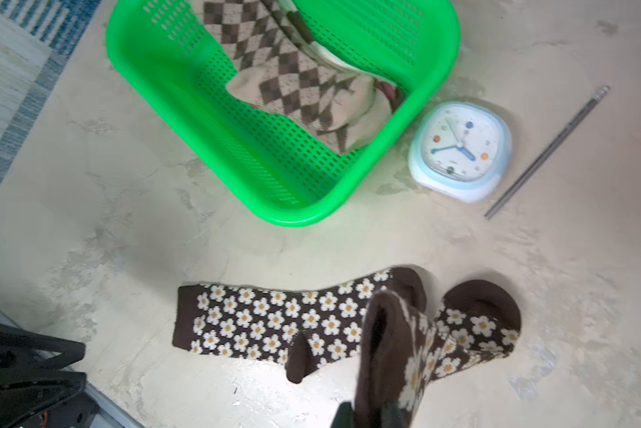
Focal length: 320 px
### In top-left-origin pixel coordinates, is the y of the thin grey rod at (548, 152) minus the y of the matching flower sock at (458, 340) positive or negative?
negative

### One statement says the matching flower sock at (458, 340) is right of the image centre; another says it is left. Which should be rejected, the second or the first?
the second

